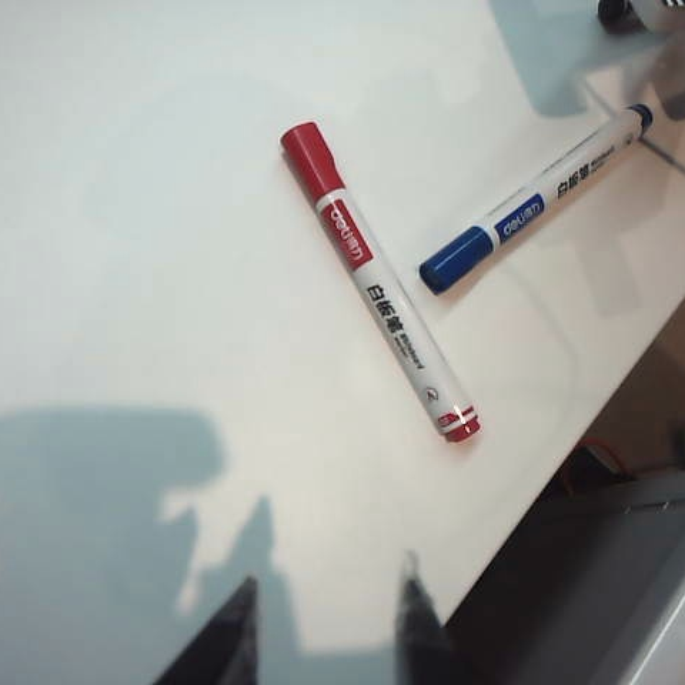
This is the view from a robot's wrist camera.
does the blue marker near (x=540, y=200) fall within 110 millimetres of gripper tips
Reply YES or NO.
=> NO
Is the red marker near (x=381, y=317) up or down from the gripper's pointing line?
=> down
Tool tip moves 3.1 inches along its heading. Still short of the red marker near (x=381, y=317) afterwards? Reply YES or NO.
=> YES
